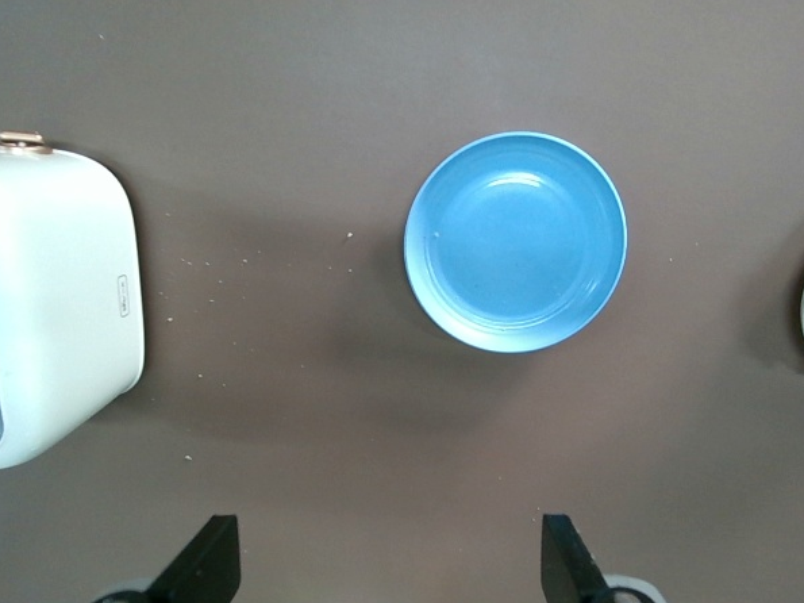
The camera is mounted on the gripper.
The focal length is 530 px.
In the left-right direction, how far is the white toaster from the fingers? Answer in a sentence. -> The arm's lateral step to align the jaws with the white toaster is 25.5 cm to the left.
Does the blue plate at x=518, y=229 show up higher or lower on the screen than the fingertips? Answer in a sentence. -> In the photo, the blue plate at x=518, y=229 appears higher than the fingertips.
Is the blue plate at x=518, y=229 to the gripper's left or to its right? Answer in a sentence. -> Relative to the end effector, the blue plate falls on the right.
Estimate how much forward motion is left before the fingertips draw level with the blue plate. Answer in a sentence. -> The forward distance from the fingertips along the tool axis to the blue plate is 32.5 cm.
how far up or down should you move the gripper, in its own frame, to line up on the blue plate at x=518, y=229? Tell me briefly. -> Move the gripper 12.5 cm up.
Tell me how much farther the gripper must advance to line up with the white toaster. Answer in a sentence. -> The axial distance from the jaws to the white toaster is 22.4 cm.
